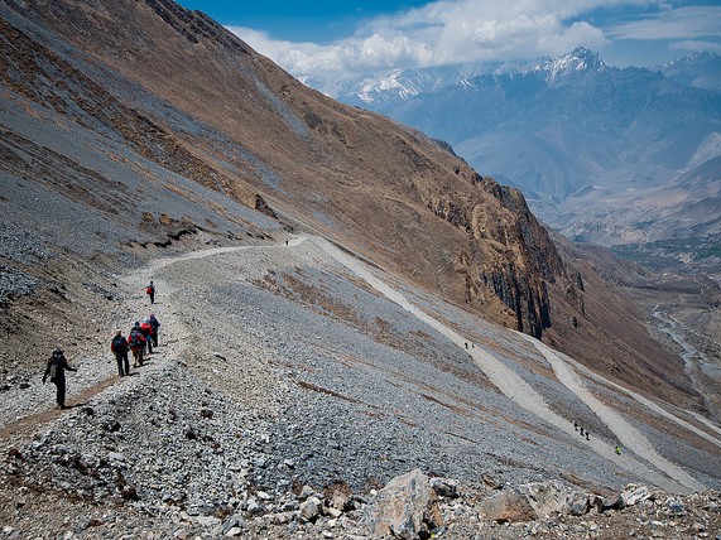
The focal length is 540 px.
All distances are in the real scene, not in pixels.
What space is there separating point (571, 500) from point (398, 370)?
77.7 feet

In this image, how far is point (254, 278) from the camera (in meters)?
44.3

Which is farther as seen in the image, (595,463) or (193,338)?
(595,463)

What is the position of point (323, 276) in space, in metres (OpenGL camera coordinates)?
(-3.68, -0.71, -54.70)

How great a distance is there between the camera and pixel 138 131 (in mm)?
72062

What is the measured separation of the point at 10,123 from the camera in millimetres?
48372

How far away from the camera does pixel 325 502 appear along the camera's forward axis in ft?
45.8

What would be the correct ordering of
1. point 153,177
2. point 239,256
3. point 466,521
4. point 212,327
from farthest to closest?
point 153,177 > point 239,256 > point 212,327 > point 466,521

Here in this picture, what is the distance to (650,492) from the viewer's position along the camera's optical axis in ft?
45.7

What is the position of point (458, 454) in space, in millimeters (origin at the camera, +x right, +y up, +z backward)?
(4088, -7675, -22326)

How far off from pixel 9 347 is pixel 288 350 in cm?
1286

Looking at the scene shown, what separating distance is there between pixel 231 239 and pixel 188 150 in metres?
30.8

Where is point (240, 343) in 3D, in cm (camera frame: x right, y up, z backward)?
(-565, -349, -2563)

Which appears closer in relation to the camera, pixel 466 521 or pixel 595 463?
pixel 466 521

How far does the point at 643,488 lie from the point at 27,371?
1897cm

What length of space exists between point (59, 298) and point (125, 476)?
14.2 metres

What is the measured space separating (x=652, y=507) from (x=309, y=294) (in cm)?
3703

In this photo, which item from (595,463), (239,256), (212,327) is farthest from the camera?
(239,256)

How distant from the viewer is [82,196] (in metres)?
44.0

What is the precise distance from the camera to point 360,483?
16.6 meters

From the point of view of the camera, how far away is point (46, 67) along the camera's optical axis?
70144 millimetres

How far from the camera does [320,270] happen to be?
186ft

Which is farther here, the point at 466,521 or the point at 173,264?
the point at 173,264
